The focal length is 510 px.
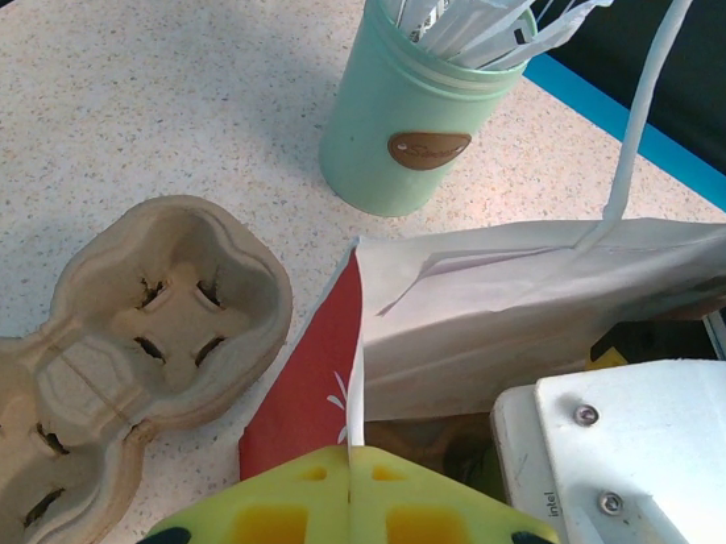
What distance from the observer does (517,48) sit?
0.897ft

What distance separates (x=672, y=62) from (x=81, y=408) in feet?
1.98

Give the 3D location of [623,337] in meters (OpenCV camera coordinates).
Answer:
(0.093, 0.024, 0.185)

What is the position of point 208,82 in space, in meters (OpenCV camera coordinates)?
(-0.130, -0.160, 0.430)

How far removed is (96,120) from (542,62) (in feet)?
1.50

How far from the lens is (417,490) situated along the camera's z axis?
73 millimetres

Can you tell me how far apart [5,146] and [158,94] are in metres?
0.12

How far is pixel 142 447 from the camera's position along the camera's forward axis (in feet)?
0.80

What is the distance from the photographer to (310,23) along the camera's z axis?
0.49 m

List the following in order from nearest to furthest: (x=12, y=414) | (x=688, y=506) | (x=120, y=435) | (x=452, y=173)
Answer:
(x=688, y=506) → (x=120, y=435) → (x=12, y=414) → (x=452, y=173)

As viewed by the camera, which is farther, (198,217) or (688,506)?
(198,217)

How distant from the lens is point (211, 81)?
432mm

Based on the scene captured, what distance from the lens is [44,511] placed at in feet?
0.77

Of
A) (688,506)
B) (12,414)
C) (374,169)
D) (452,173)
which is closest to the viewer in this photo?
(688,506)

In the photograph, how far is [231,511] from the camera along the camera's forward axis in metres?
0.07

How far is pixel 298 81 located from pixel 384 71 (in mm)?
174

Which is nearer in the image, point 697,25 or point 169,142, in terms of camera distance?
point 169,142

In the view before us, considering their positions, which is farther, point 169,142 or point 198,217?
point 169,142

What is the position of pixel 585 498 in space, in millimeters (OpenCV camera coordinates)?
(50, 51, 115)

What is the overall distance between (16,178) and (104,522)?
0.846ft

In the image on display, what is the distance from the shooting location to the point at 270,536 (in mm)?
70

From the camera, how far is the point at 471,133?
0.35 m

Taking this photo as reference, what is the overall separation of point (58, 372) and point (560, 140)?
0.48 metres
